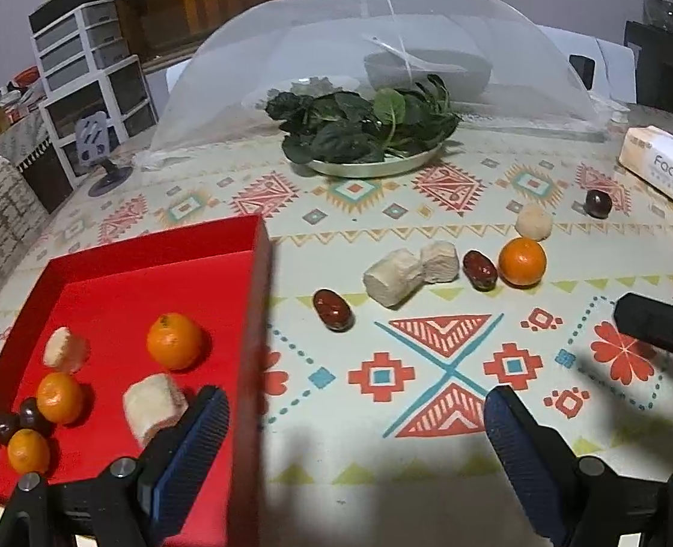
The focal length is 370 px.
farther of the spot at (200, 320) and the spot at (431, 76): the spot at (431, 76)
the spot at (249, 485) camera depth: 15.2cm
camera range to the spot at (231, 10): 124.7cm
